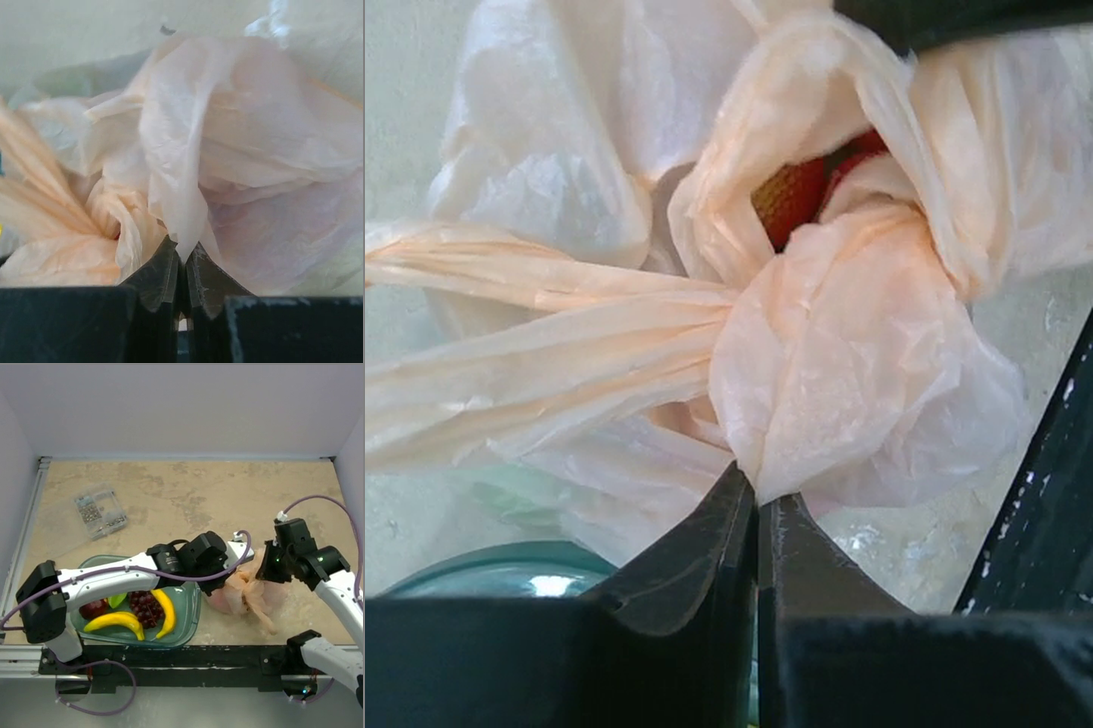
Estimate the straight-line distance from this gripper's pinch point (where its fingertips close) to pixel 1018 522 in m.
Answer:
0.19

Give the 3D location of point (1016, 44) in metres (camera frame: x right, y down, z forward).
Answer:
(0.056, -0.062, 0.121)

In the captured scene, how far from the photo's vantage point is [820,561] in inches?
3.41

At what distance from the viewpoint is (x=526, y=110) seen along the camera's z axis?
145 mm

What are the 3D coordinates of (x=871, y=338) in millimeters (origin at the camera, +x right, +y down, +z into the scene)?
(27, -5, 120)

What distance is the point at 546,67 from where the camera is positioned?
0.469 feet

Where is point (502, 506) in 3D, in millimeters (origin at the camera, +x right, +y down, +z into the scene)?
(-93, 59, 280)

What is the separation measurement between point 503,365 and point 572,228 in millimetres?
36

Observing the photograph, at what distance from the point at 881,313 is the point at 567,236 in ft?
0.24

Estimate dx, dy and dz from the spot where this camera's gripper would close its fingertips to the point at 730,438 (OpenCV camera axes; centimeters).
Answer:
(-0.7, -1.2, -3.0)

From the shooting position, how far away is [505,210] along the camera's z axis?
0.15m

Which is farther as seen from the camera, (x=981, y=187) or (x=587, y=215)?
(x=587, y=215)

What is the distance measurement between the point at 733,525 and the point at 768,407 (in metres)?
0.03

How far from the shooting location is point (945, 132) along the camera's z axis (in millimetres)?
121

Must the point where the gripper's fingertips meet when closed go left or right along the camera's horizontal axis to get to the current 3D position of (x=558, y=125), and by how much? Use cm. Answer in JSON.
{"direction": "left", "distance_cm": 4.4}

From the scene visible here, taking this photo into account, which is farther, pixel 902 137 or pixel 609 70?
pixel 609 70

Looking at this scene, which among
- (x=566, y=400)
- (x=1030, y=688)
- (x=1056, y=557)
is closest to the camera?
(x=1030, y=688)

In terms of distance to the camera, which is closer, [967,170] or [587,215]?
[967,170]

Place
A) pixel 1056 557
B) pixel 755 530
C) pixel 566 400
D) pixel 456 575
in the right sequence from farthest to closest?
1. pixel 1056 557
2. pixel 456 575
3. pixel 566 400
4. pixel 755 530

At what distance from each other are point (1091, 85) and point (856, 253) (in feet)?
0.74

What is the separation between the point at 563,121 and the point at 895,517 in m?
0.21

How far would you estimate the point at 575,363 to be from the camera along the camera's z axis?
13.2 centimetres

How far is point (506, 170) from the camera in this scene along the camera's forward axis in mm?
148

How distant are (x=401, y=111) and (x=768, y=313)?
221 mm

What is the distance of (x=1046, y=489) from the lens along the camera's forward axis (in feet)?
0.92

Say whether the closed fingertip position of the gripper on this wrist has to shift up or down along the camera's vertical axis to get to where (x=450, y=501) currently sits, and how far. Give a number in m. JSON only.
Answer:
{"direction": "down", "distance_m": 0.031}

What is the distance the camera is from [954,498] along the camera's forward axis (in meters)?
0.28
